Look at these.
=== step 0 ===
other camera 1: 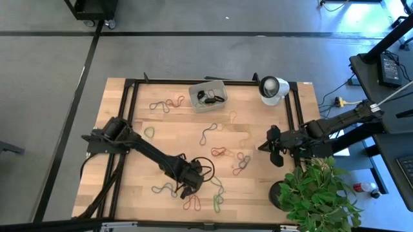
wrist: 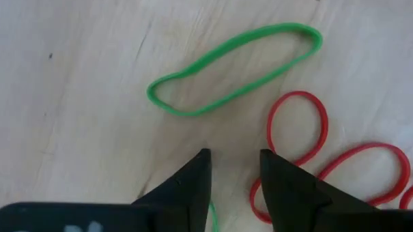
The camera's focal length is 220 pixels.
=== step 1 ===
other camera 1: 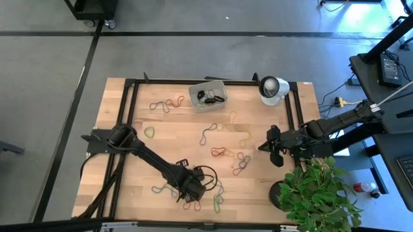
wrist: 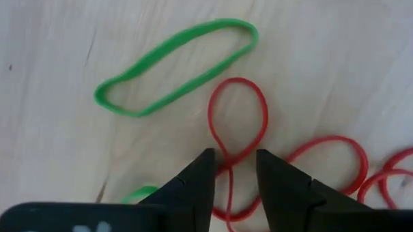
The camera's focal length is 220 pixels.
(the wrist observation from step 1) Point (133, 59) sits 3.6in from the camera.
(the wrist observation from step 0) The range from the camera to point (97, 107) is 3.7in.
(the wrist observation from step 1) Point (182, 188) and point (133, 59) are 2.2in apart.
